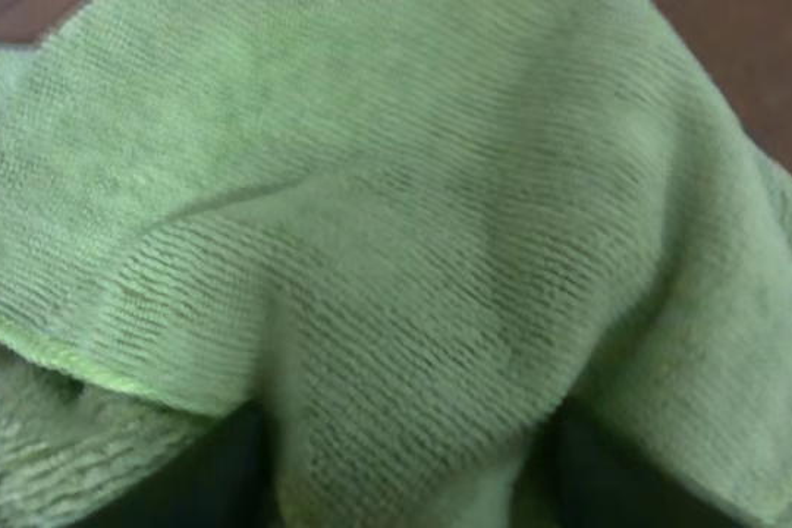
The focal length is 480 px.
alignment offset from the gripper axis to the green cloth seen at x=405, y=217 - 1 mm to the right, then 39 mm up
approach-axis distance from the jaw tips to the green cloth seen at x=405, y=217 - 19 mm
